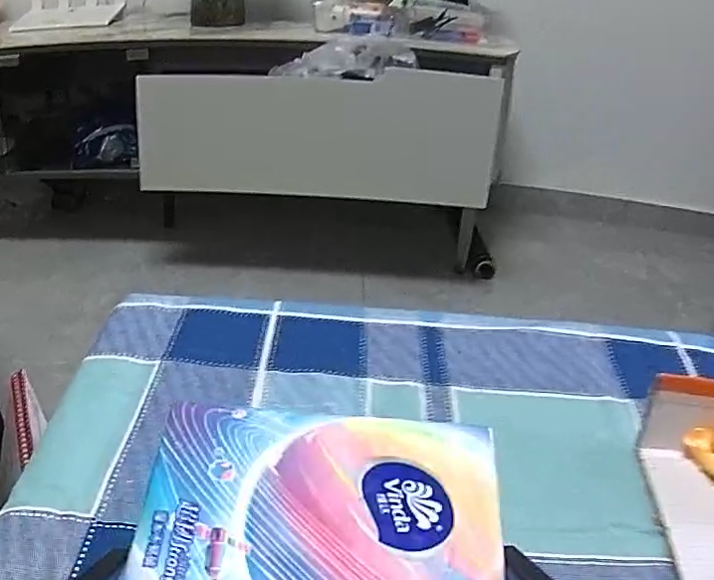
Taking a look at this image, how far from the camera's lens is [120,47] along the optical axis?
125.6 cm

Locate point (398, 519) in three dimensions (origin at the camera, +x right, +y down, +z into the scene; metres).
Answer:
(0.008, 0.043, 0.136)

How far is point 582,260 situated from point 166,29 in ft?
3.250

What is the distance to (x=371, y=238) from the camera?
5.179 ft

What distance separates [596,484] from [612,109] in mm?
1494

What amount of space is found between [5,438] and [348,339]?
61.0 centimetres

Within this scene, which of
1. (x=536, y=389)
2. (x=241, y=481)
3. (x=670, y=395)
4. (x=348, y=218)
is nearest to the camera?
(x=241, y=481)

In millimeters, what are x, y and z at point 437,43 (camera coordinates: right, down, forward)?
(148, -453, 1301)

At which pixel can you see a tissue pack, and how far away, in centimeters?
[317, 529], 13.3 centimeters

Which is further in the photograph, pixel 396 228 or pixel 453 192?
pixel 396 228

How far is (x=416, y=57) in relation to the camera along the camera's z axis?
125.3 cm

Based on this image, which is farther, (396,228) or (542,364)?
(396,228)

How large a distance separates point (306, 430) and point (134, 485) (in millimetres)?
224

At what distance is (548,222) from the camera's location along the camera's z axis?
1781 millimetres

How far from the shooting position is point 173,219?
1.587 m

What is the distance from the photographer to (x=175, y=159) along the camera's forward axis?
1236 mm

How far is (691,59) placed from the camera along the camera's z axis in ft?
5.239

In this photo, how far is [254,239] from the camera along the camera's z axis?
1.533 m
